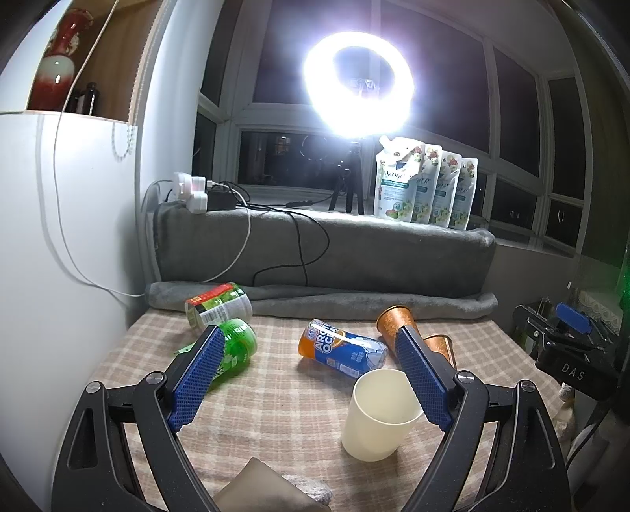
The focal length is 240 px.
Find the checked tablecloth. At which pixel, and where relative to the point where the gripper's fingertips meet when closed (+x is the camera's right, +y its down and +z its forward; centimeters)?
[276,414], offset (-4.4, 15.9, 13.3)

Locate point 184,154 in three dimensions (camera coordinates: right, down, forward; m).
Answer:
(-0.389, -0.330, 0.622)

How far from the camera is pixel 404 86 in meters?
0.46

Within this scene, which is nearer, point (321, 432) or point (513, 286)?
point (321, 432)

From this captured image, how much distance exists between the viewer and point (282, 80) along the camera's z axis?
3.207 feet

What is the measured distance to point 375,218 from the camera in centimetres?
51.0

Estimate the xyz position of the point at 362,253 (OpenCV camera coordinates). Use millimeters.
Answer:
(106, -17, 494)

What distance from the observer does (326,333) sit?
0.35m

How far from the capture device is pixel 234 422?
0.24 metres

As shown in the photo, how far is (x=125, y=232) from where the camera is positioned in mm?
404

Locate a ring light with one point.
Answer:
(356, 79)

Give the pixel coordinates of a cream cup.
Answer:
[380,416]

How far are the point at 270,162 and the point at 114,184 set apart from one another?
0.93 m

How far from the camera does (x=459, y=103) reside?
3.442ft

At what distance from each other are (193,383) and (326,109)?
573 millimetres

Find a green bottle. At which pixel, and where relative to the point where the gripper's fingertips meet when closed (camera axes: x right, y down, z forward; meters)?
[232,349], offset (-0.106, 0.084, 0.174)

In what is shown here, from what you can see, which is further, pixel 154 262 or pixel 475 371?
pixel 154 262

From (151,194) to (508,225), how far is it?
201.2cm

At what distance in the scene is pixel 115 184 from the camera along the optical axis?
34.5 centimetres

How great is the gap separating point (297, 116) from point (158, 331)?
1.11 metres

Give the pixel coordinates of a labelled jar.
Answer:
(219,307)

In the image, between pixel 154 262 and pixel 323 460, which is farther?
pixel 154 262

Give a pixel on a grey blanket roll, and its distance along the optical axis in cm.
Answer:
(323, 301), 47.7 cm
